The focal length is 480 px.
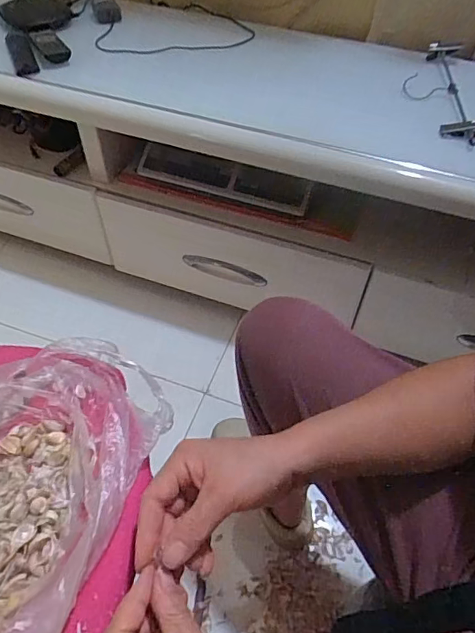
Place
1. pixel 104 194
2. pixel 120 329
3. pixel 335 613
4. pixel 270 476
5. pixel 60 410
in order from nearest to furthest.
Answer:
pixel 270 476, pixel 60 410, pixel 335 613, pixel 104 194, pixel 120 329

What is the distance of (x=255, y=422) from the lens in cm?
46.7

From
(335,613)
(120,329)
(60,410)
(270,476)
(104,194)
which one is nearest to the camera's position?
(270,476)

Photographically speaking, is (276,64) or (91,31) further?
(276,64)

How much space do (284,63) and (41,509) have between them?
1039 mm

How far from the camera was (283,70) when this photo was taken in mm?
1085

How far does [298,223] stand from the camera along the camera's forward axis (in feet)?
2.769

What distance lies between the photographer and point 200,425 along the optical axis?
88.1 cm

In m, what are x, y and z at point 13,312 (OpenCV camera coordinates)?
(-0.473, -0.009, 1.014)

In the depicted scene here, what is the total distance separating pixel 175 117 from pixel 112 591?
2.076 feet

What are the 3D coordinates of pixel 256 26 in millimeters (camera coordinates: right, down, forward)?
(44, -674, 1094)

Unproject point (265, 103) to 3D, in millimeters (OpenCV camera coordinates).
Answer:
(69, -528, 1173)

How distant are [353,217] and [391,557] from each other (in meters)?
0.506

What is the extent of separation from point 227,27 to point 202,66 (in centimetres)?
17.0

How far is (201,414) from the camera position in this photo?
2.925 feet

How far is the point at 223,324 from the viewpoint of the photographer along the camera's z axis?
103.2 cm

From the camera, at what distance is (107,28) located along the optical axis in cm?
95.1

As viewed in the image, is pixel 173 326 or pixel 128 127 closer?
pixel 128 127

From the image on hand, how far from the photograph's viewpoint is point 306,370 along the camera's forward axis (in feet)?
1.514

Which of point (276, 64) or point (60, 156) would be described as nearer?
point (60, 156)

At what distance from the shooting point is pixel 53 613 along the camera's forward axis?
0.308 metres

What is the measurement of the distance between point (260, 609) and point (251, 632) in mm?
30

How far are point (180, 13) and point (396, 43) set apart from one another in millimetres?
490
